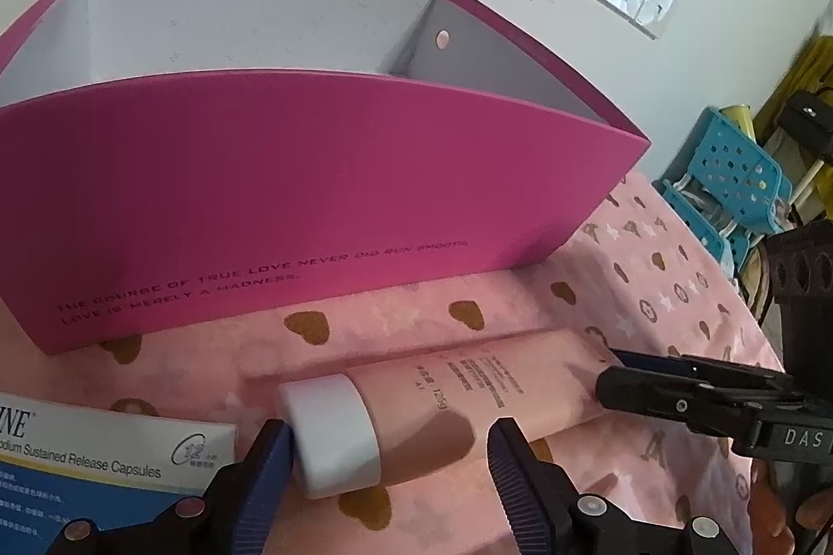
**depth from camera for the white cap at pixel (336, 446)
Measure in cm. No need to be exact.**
11 cm.

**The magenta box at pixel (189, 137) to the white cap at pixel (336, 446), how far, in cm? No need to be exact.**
9 cm.

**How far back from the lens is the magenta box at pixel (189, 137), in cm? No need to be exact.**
9 cm.

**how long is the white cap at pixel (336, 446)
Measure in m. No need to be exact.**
0.04 m.

